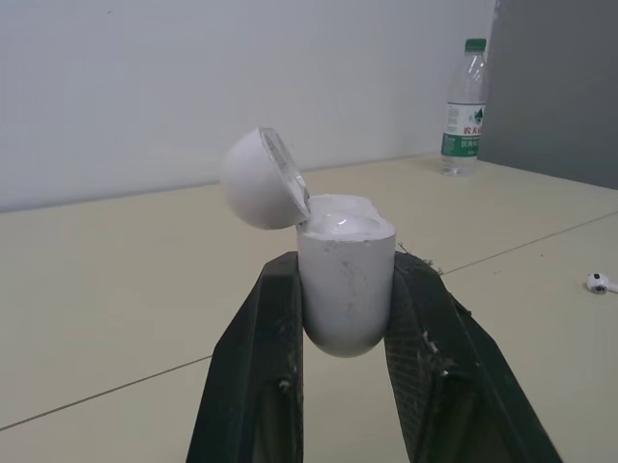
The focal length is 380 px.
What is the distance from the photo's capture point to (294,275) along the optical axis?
78 mm

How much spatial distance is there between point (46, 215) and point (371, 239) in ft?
1.908

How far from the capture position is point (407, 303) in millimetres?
70

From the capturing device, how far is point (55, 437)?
0.213 m

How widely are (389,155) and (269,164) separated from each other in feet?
2.610

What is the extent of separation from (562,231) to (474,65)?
0.331 m

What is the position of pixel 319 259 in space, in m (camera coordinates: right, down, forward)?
(0.002, 0.005, 0.075)

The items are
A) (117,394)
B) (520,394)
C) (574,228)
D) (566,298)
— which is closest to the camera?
(520,394)

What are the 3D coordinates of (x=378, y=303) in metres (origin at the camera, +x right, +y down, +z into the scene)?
(0.014, 0.014, 0.077)

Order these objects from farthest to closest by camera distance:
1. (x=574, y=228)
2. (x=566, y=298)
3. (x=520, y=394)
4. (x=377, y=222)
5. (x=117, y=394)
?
(x=574, y=228) → (x=566, y=298) → (x=117, y=394) → (x=377, y=222) → (x=520, y=394)

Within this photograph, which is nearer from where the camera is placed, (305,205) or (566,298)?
(305,205)

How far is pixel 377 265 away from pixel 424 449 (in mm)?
34

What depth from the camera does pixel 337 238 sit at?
0.073m

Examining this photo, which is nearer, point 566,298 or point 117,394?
point 117,394

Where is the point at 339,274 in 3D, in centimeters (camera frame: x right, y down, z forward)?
(0.6, 0.8, 7.3)

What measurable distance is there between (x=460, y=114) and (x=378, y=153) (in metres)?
0.198

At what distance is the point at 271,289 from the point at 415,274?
2.9 centimetres

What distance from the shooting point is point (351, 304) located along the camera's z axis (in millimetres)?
75

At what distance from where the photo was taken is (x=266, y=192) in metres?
0.073

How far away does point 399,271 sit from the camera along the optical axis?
3.06 inches

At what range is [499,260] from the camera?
15.85 inches

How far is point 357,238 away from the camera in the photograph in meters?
0.073

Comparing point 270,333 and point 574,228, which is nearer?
point 270,333
